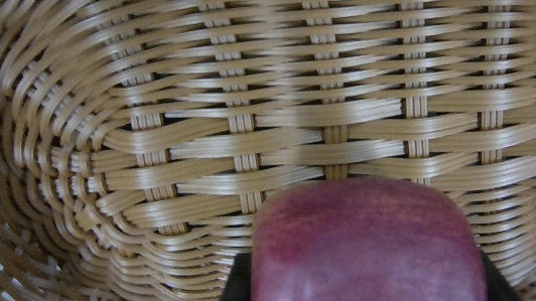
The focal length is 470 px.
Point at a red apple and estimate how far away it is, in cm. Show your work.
Position in the image: (370, 260)
Edge pixels: (253, 261), (481, 261)
Apparent span = 481 - 253 = 228 px
Real span ≈ 6.4 cm
Depth = focal length · real span / apparent span = 470 · 6.4 / 228 = 13.2 cm
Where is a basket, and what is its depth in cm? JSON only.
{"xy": [229, 33], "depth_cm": 15.3}
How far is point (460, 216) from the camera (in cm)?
14.4
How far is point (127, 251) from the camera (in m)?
0.181
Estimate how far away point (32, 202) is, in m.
0.169
